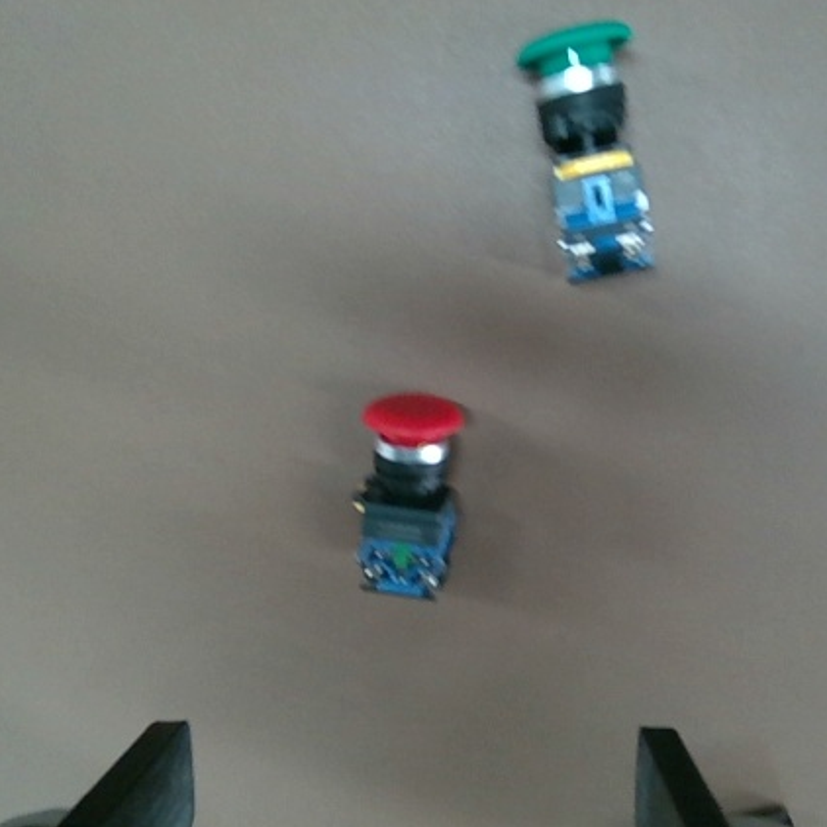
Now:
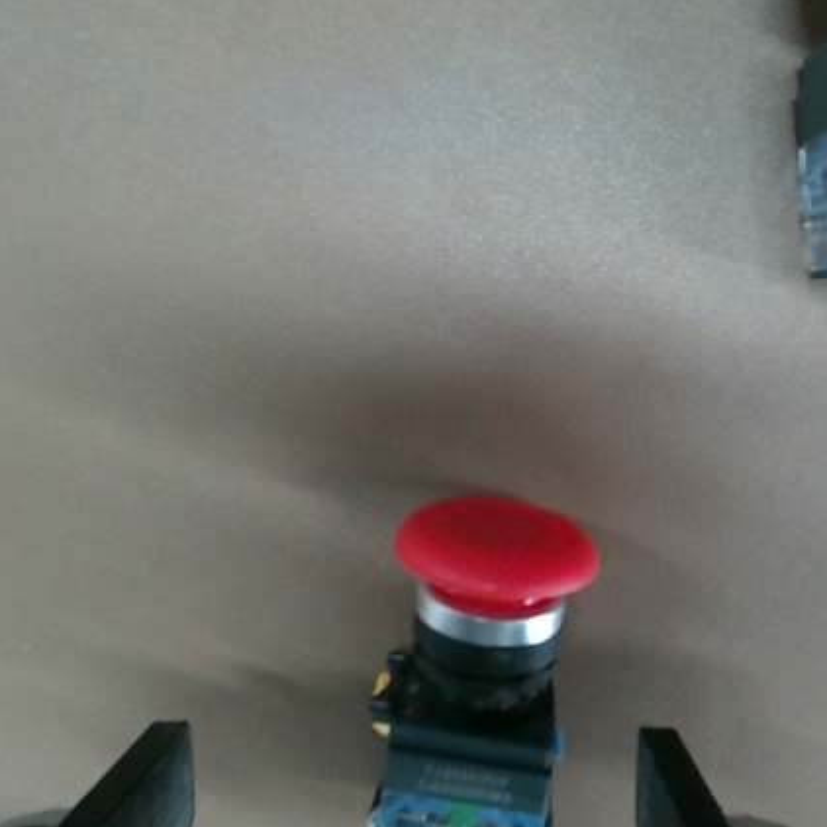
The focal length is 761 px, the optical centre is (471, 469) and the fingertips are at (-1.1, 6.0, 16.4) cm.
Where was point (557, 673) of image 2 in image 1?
[446, 481]
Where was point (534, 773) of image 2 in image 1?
[432, 526]
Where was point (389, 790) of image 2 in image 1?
[363, 537]
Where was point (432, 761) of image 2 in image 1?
[384, 521]
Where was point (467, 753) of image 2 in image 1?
[401, 516]
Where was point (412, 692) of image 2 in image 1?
[374, 489]
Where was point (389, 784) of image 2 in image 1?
[364, 534]
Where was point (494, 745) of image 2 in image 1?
[413, 512]
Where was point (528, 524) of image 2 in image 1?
[432, 403]
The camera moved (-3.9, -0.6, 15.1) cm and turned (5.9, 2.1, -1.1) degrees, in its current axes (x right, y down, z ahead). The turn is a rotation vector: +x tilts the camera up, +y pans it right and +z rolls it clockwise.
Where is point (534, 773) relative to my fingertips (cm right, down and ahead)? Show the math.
In image 1: (432, 526)
Lens distortion: small
Without the rotation = (432, 526) rotated by (-5.9, -2.1, 1.1) degrees = (401, 605)
Shift in y = 605 - 773 = -168 px
Pixels from centre = 605 - 469 = 136 px
Depth = (focal length * move down - pixels from centre * move ahead) / shift = (761 * (-0.6) - 136 * 15.1) / (-168) = (-456.6 - 2053.6) / (-168) = -2510.2 / (-168) = 14.9 cm
Right of the camera = (x - centre x) * depth / focal length = (534 - 471) * 14.9 / 761 = 1.2 cm
Down from the camera = (y - centre y) * depth / focal length = (773 - 469) * 14.9 / 761 = 6.0 cm
From the fingertips = (right, down, depth) - fingertips = (1.2, 6.0, 14.9) - (-1.1, 6.0, 16.4) = (2.3, 0.0, -1.5) cm
Is that point where the fingertips would close? maybe
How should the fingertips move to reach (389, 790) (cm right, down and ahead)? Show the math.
In image 1: (363, 537)
Lens distortion: small
Without the rotation = (363, 537) rotated by (-5.9, -2.1, 1.1) degrees = (330, 615)
Shift in y = 615 - 790 = -175 px
Pixels from centre = 615 - 469 = 146 px
Depth = (focal length * move down - pixels from centre * move ahead) / shift = (761 * (-0.6) - 146 * 15.1) / (-175) = (-456.6 - 2204.6) / (-175) = -2661.2 / (-175) = 15.2 cm
Right of the camera = (x - centre x) * depth / focal length = (389 - 471) * 15.2 / 761 = -1.6 cm
Down from the camera = (y - centre y) * depth / focal length = (790 - 469) * 15.2 / 761 = 6.4 cm
From the fingertips = (right, down, depth) - fingertips = (-1.6, 6.4, 15.2) - (-1.1, 6.0, 16.4) = (-0.5, 0.4, -1.2) cm
Is that point where the fingertips would close? yes
